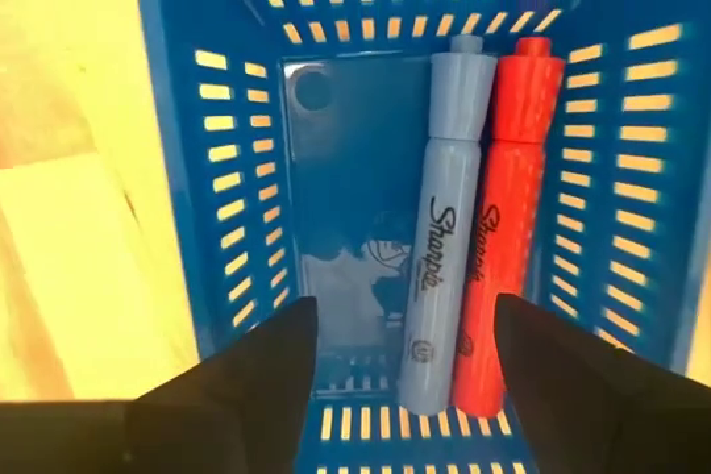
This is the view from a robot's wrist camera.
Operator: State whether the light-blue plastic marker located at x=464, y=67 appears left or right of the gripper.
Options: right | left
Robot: right
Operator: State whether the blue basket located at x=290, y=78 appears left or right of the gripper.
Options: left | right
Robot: left
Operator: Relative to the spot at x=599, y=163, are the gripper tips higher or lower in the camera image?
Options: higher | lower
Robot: lower
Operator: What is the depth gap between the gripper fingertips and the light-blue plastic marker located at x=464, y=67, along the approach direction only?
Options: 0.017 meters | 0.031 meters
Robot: 0.031 meters
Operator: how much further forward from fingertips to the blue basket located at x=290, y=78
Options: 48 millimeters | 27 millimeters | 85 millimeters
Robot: 48 millimeters
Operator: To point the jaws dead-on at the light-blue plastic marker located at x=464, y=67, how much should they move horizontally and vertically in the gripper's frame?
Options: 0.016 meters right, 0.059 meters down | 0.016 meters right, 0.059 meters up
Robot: 0.016 meters right, 0.059 meters up
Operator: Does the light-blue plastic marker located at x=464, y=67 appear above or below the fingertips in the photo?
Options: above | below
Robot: above
